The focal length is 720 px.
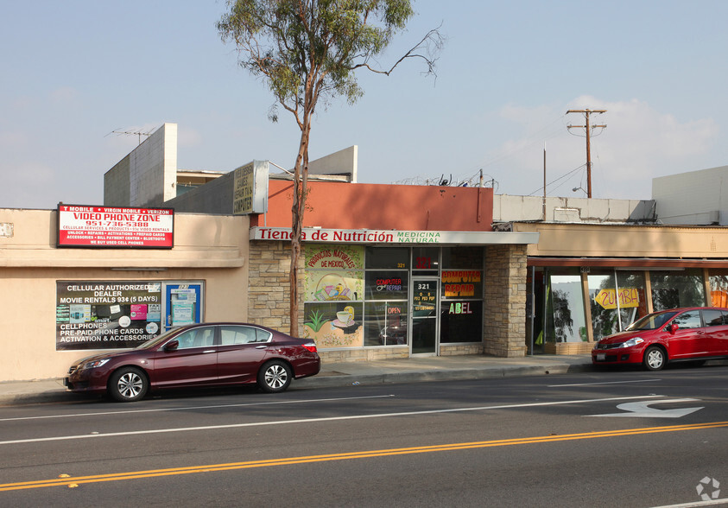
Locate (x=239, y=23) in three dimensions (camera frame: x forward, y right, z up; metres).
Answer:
(16.55, -2.86, 5.28)

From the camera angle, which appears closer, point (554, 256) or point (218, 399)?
point (218, 399)

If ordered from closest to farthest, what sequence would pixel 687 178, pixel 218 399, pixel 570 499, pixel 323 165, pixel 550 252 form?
pixel 570 499 → pixel 218 399 → pixel 550 252 → pixel 323 165 → pixel 687 178

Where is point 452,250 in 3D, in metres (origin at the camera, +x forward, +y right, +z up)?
(20.64, 2.52, 0.09)

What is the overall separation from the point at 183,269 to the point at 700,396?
11.4 m

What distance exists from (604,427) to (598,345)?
882 cm

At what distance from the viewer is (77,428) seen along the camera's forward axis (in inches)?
396

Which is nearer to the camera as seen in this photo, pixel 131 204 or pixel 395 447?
pixel 395 447

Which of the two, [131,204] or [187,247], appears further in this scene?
[131,204]

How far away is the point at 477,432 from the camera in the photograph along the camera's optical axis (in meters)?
9.42

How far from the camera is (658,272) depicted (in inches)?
894

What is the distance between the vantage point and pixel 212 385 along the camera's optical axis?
1362 centimetres

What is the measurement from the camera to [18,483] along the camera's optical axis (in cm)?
705

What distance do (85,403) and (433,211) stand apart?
10.5 meters

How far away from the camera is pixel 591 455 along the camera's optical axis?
8.10 meters

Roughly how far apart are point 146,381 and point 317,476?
22.6 feet

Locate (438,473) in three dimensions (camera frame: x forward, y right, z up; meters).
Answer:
(7.37, 0.76, -2.24)

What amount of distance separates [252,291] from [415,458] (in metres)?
10.5

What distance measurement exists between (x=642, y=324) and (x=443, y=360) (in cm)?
517

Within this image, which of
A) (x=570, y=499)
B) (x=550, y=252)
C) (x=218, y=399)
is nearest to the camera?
(x=570, y=499)

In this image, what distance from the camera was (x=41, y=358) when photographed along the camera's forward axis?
15.9 meters

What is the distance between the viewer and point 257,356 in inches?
547

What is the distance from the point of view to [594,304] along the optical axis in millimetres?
21734
